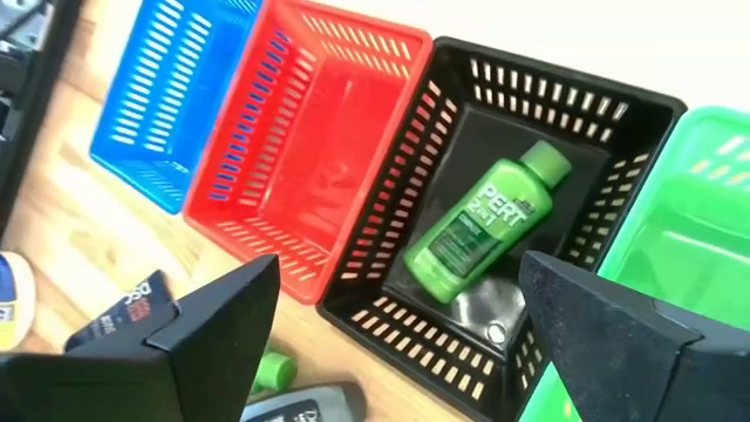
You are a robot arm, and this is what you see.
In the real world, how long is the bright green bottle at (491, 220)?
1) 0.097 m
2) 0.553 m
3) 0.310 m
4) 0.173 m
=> 1) 0.097 m
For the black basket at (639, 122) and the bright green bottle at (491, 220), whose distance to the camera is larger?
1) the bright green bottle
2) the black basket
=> 1) the bright green bottle
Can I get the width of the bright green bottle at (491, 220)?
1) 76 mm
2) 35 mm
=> 2) 35 mm
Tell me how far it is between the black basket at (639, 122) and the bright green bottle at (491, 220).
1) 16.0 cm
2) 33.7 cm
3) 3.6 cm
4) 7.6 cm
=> 4) 7.6 cm
